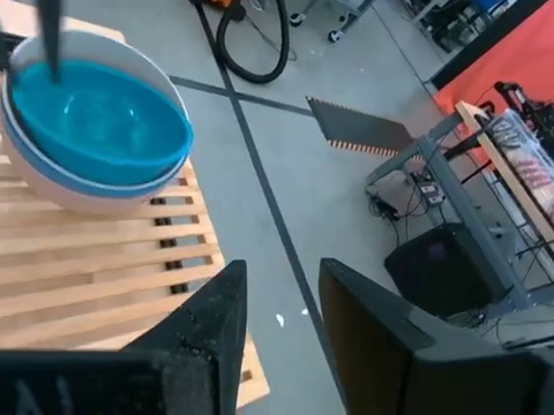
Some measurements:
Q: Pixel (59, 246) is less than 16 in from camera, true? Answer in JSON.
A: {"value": true}
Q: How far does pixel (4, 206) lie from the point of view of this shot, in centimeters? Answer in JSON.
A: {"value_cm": 31.9}
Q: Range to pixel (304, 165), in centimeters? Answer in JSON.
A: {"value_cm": 246.8}
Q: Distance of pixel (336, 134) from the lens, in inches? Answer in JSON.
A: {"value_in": 114.5}
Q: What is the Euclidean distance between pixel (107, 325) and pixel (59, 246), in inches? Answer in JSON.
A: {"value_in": 3.4}
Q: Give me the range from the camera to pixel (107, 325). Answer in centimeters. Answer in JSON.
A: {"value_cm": 32.5}
